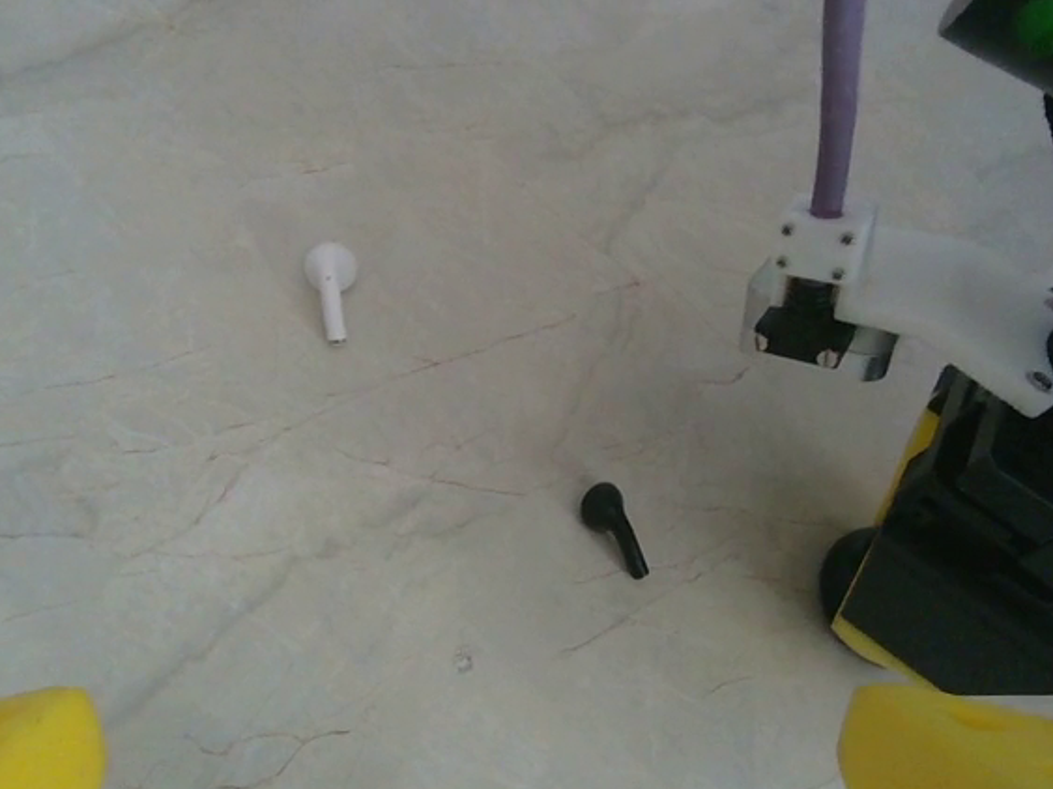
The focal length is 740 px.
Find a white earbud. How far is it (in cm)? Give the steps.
Pixel: (331, 268)
Endpoints: (331, 243), (331, 343)
Size in the image = 343 - 243 = 100 px
Actual size ~ 3.2 cm
Depth = focal length * actual size / size in the image = 740 * 3.2 / 100 = 23.7 cm
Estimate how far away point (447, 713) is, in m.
0.200
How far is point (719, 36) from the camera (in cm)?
37.2
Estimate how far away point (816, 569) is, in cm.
26.4
